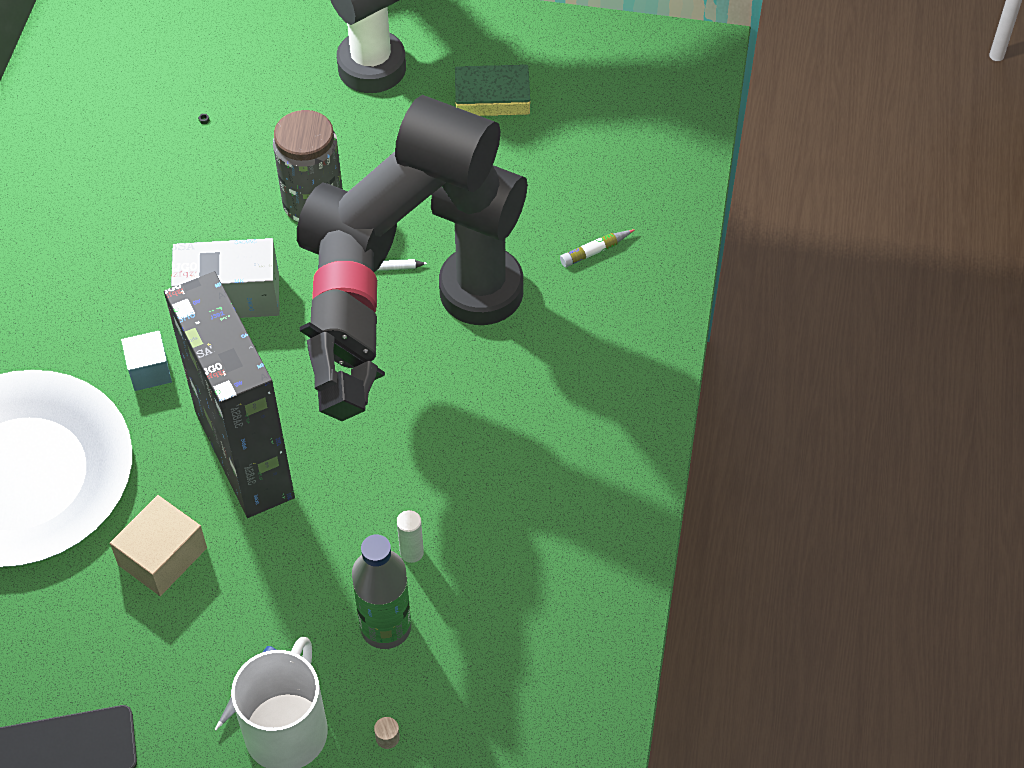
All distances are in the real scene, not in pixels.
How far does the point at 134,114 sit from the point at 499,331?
1.968 feet

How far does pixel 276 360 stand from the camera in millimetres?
2213

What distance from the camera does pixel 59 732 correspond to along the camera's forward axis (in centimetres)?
193.7

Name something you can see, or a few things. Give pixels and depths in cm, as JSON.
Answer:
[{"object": "box", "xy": [236, 271], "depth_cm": 219.7}, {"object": "mug", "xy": [280, 703], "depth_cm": 196.0}]

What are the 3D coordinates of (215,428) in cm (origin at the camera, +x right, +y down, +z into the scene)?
(-32.7, 4.9, 202.7)

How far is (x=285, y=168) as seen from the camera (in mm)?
2244

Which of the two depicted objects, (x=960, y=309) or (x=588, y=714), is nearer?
(x=588, y=714)

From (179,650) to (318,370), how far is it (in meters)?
0.351

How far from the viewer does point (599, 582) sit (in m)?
2.046

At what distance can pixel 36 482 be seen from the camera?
2.113 meters

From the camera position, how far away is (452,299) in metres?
2.222

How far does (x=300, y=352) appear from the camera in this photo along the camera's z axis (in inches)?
87.38

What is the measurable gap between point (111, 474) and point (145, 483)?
40 millimetres

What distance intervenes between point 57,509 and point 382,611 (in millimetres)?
428

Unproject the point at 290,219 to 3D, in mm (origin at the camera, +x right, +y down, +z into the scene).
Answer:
(-282, -209, 2334)

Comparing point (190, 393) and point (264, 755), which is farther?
point (190, 393)

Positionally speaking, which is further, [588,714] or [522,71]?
[522,71]

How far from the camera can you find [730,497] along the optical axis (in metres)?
2.976
